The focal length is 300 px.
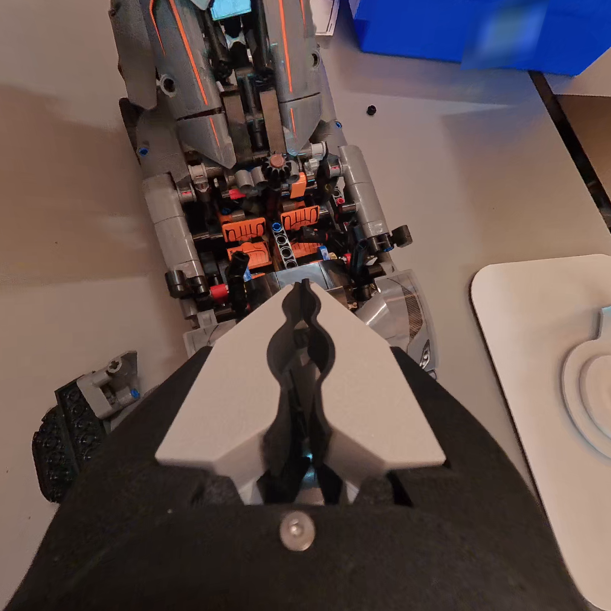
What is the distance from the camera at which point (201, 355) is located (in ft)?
0.300

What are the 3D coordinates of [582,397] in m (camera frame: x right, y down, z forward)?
(0.193, 0.064, 0.212)

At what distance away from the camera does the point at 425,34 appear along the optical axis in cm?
29.1

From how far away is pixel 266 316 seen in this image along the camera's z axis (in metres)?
0.109

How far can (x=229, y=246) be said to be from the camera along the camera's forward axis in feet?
0.566

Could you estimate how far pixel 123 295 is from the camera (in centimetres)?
18.1

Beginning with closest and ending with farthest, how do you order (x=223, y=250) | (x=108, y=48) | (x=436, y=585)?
(x=436, y=585) < (x=223, y=250) < (x=108, y=48)

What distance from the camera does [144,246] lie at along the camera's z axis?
194mm

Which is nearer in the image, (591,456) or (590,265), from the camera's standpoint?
(591,456)

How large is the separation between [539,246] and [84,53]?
0.390 meters

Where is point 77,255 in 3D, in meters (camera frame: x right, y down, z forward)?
(-0.138, -0.030, 0.183)

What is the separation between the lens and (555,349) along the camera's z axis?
22.8 cm

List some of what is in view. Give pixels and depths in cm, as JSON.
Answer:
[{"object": "tabletop", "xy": [37, 232], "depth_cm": 18.2}]

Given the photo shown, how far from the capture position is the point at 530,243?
0.865 feet

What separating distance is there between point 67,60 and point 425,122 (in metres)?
0.289

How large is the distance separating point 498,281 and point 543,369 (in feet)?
0.233

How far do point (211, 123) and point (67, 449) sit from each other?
0.164 m

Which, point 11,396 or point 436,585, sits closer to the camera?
point 436,585
